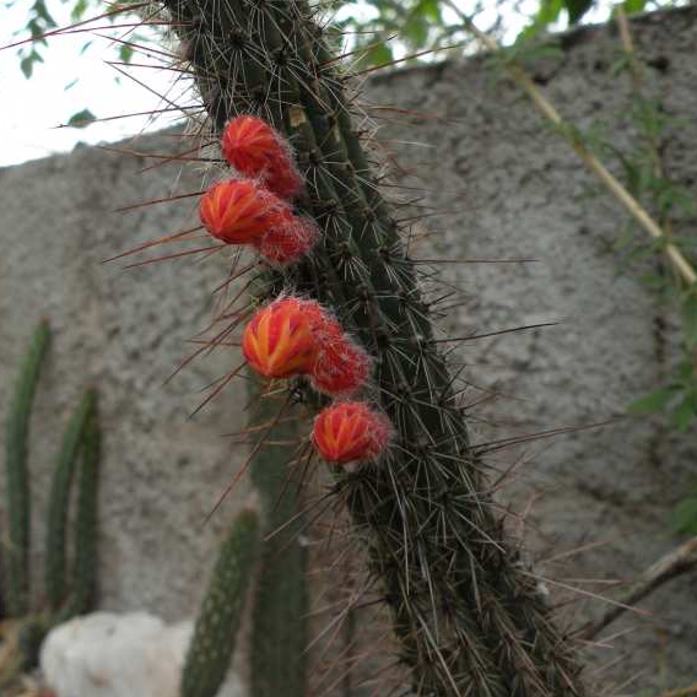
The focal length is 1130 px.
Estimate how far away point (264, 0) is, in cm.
52.4
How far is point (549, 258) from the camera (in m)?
0.802
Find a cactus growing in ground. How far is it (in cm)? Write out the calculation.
Pixel: (57, 557)
Edges: (37, 650), (44, 317)
Apparent span = sqrt((44 - 37)^2 + (650 - 317)^2) = 333 px
Real span ≈ 34.6 cm
Distance from the camera = focal length * real span / apparent span = 1130 * 34.6 / 333 = 117.4 cm
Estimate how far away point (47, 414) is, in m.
1.227
